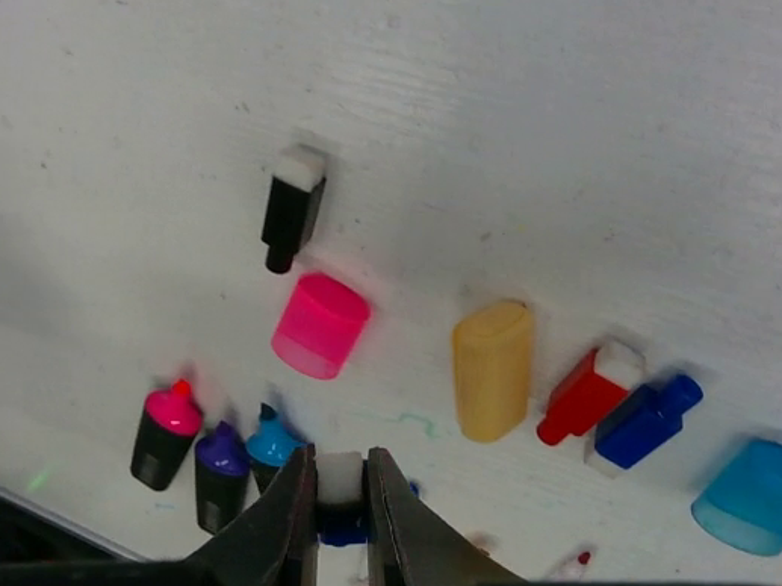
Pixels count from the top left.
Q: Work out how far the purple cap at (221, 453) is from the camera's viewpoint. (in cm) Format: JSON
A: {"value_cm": 26.1}
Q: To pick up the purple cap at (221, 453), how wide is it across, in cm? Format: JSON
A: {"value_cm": 2.4}
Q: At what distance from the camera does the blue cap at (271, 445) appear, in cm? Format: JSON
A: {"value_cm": 24.2}
